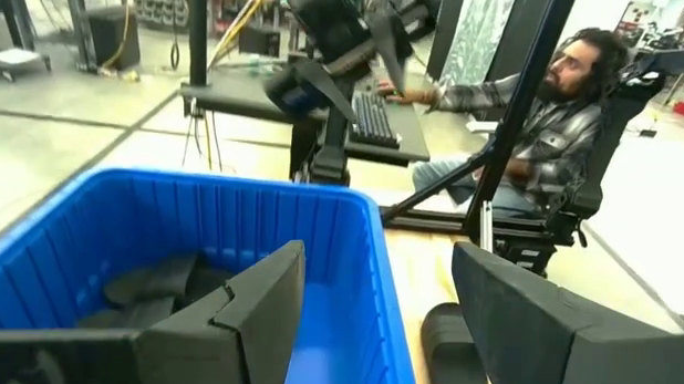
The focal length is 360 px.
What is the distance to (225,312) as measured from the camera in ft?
0.21

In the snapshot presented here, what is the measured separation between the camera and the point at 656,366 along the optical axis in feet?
0.14

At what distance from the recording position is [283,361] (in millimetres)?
84

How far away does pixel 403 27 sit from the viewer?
372mm

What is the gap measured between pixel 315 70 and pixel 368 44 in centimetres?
6.2

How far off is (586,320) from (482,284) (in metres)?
0.03

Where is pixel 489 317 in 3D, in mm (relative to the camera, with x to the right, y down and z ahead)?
(35, 29, 83)

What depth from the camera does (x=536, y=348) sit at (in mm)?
67

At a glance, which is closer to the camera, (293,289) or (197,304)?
(197,304)

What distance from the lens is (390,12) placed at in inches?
14.47

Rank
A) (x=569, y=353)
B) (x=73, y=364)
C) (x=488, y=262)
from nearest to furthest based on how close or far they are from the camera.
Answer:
1. (x=73, y=364)
2. (x=569, y=353)
3. (x=488, y=262)

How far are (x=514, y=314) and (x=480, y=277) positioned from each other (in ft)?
0.05

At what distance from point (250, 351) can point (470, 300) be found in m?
0.06

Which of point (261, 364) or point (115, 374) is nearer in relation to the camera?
point (115, 374)

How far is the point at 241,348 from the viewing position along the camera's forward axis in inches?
2.31

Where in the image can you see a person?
(543, 113)

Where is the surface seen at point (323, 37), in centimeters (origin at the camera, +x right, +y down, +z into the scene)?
(-1.9, -16.0, 36.9)

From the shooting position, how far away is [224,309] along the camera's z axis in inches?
2.53
